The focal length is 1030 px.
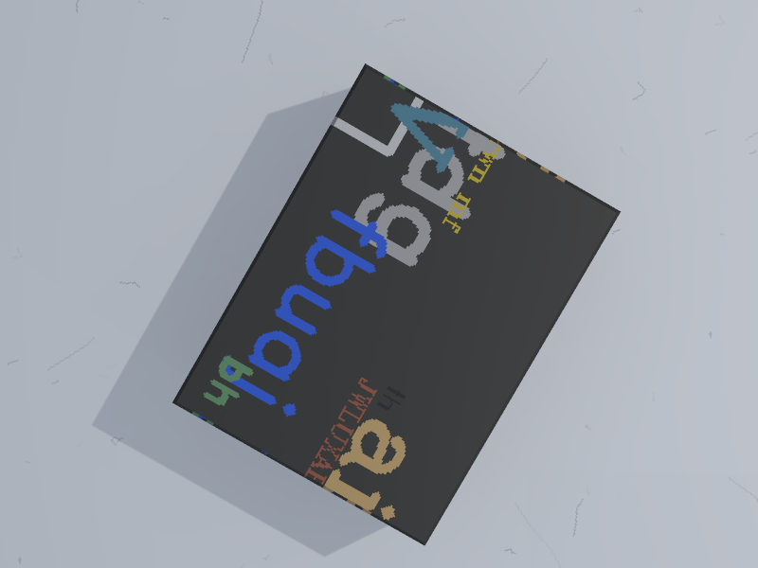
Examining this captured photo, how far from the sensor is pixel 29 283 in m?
0.246

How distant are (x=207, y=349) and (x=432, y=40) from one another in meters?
0.090

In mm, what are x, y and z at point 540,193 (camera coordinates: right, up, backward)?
(34, 19, -215)

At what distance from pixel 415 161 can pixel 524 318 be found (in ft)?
0.132

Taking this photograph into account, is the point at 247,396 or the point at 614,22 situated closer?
the point at 247,396

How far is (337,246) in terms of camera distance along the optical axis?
0.709ft

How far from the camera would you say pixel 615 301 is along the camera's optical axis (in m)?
0.246

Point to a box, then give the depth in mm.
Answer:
(395, 305), 217 mm

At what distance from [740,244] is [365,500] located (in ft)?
0.355

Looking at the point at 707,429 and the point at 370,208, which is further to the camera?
the point at 707,429

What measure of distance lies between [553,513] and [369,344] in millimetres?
69

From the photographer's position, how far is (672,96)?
0.243 metres

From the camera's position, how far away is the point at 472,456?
218 mm

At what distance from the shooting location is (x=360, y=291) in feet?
0.710

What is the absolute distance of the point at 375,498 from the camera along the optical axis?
219 mm

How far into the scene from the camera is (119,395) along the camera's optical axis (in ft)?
0.810

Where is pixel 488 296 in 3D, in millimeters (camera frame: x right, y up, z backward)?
(23, -3, -217)
